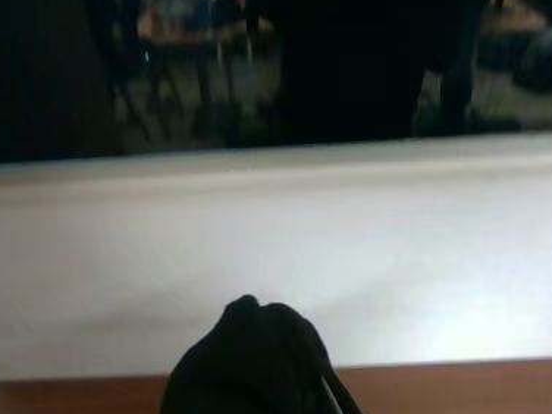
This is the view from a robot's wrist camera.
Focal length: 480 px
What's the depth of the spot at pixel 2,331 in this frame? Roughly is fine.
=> 30 in
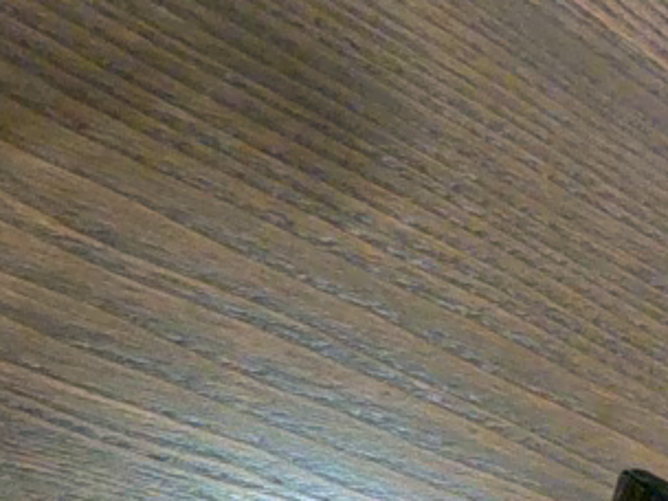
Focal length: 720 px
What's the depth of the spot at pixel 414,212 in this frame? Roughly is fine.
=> 5 in
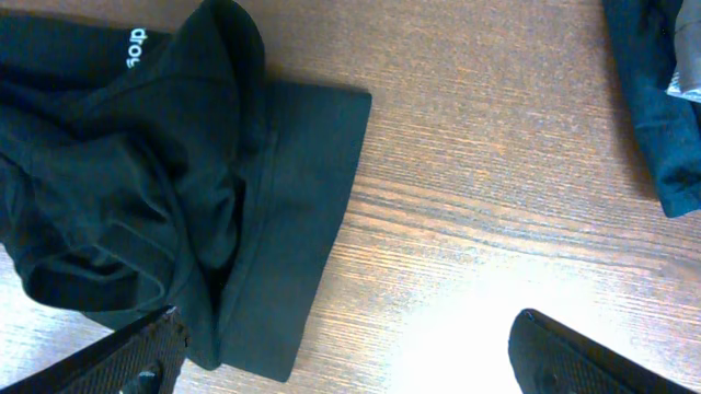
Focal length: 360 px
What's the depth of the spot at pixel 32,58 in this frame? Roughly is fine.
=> 10 in
